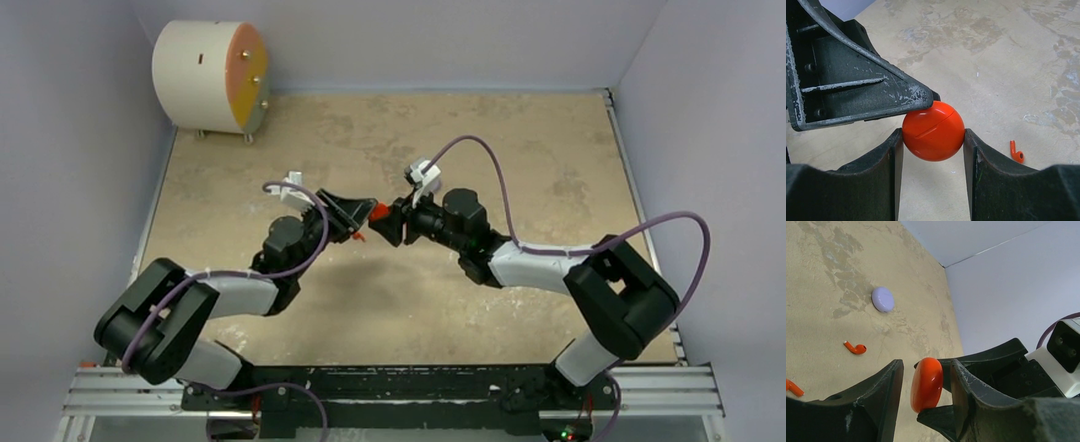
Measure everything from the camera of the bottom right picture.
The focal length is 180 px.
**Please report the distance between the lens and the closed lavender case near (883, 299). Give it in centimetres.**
32.8 cm

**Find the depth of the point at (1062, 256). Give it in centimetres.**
66.4 cm

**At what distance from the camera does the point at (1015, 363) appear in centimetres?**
20.3 cm

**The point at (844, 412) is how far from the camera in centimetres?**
4.8 cm

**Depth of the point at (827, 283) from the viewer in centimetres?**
25.1 cm

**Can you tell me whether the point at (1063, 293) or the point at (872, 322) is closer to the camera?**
The point at (872, 322)

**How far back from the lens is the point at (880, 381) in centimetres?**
9.4 cm

